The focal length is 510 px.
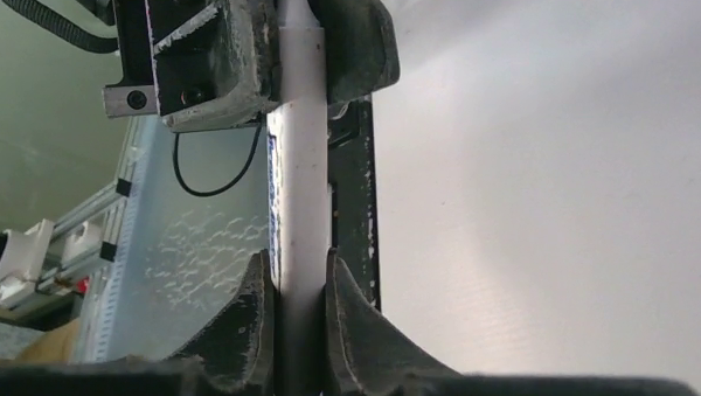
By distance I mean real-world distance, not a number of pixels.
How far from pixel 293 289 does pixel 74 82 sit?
1.76m

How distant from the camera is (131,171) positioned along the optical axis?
34.54 inches

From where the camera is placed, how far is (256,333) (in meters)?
0.09

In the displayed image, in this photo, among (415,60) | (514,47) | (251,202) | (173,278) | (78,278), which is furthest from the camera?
(78,278)

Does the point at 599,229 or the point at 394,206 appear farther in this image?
the point at 394,206

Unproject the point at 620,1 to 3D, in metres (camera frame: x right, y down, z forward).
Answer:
(0.205, -0.149, 0.401)

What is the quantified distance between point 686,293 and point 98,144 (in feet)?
6.04

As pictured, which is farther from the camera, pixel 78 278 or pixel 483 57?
pixel 78 278

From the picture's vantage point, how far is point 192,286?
0.61 metres

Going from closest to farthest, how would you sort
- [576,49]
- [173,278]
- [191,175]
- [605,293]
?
1. [605,293]
2. [576,49]
3. [173,278]
4. [191,175]

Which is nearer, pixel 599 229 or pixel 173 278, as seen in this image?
pixel 599 229

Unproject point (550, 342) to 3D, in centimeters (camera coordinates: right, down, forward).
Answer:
(12.7, 9.3, 33.0)

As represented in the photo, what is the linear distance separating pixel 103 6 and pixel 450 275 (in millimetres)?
297

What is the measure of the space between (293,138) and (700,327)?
0.925 ft

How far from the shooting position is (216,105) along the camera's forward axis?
126mm

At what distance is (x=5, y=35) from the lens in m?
1.39

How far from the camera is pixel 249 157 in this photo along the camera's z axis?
2.095 feet

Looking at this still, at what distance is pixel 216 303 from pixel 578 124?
40.4 centimetres

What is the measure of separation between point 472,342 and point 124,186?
68.6 cm

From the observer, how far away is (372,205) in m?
0.48

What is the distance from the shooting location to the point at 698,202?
12.27 inches

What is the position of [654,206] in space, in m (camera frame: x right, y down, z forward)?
(0.187, 0.005, 0.326)

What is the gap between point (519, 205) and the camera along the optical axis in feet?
1.26
